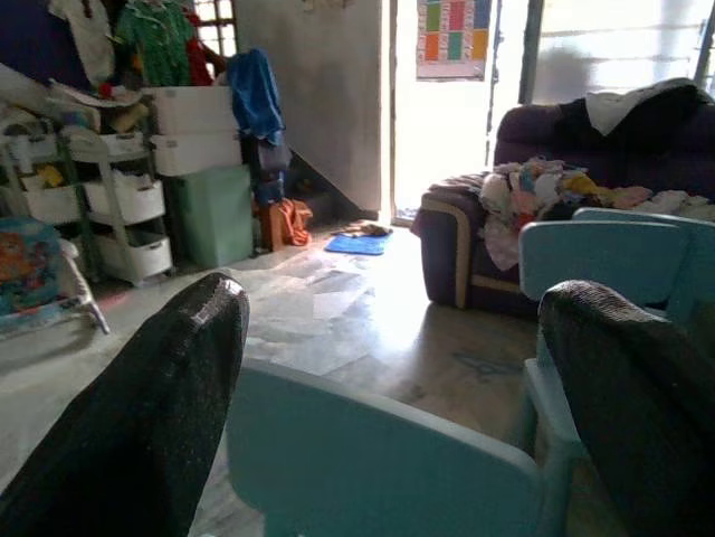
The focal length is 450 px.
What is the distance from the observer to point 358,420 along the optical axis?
1.567 ft

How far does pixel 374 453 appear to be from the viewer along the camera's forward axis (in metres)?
0.473

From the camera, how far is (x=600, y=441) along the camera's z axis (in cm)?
8.2

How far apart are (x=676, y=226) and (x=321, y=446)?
99.5cm

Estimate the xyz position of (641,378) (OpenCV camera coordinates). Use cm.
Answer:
(4.3, 1.7, 6.8)

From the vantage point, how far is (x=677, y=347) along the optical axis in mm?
68

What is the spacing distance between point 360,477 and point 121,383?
1.559 feet

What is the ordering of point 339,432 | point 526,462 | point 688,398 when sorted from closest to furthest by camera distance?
point 688,398 < point 526,462 < point 339,432

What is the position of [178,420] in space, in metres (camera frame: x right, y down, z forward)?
(-0.026, 0.023, 0.066)

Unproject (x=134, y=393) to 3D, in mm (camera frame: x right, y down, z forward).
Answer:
(-30, 17, 61)

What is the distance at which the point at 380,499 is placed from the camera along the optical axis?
47.9 centimetres

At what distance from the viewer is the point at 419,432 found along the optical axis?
0.446 meters

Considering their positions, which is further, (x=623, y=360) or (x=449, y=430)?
(x=449, y=430)

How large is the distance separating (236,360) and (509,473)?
39.3cm

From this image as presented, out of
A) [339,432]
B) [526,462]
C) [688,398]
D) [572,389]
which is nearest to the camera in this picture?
[688,398]

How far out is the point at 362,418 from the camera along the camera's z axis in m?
0.475

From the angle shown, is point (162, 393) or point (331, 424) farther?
point (331, 424)

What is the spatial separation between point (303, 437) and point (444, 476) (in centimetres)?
16.5

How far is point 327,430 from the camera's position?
0.497m

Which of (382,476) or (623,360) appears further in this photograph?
(382,476)

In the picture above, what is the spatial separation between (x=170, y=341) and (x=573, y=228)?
1.126m

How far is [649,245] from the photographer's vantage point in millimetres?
1058
